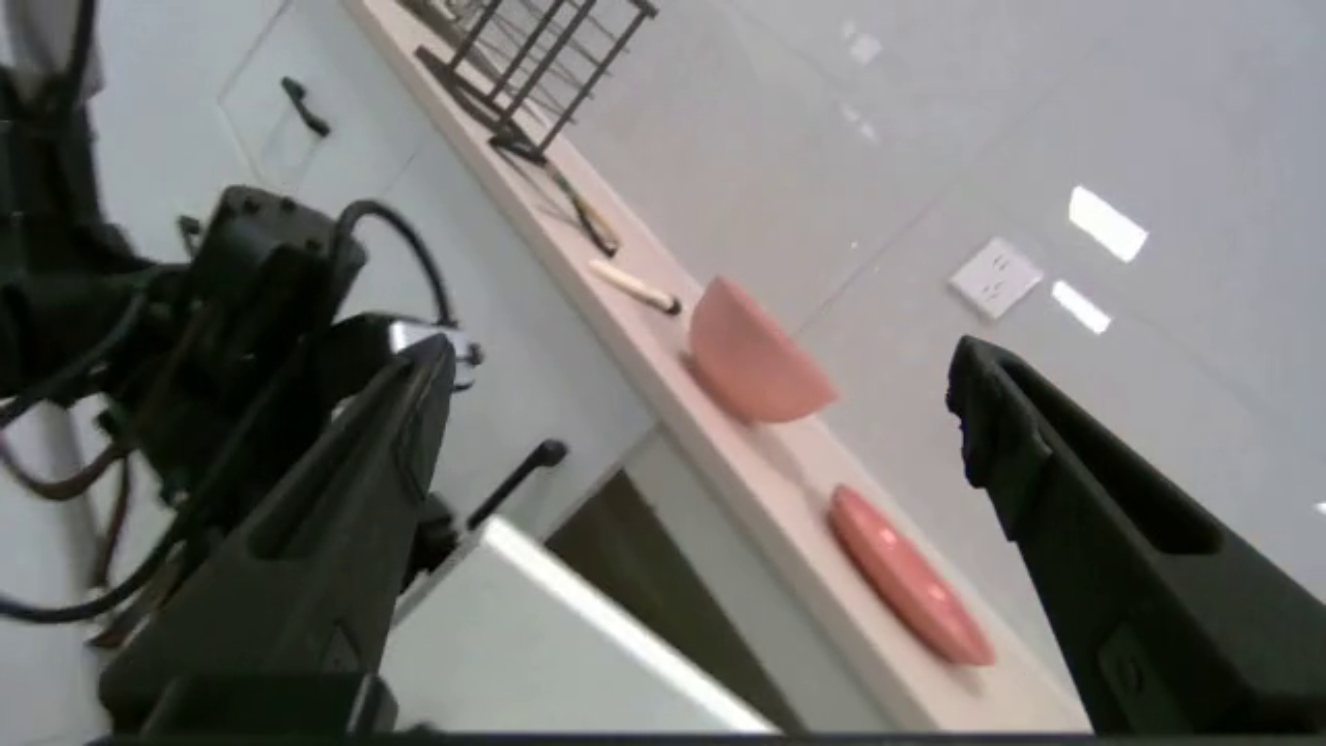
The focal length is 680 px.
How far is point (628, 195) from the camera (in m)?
1.281
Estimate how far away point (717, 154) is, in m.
1.198
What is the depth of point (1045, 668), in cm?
83.1
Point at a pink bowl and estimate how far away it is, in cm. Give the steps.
Position in the image: (757, 357)
Opposite edges: (694, 309), (802, 418)
Span in pixels = √((802 - 694)² + (418 - 309)²) = 153 px
Real span ≈ 12.5 cm
Distance from the camera = focal length · real span / span in pixels = 680 · 12.5 / 153 = 55.6 cm
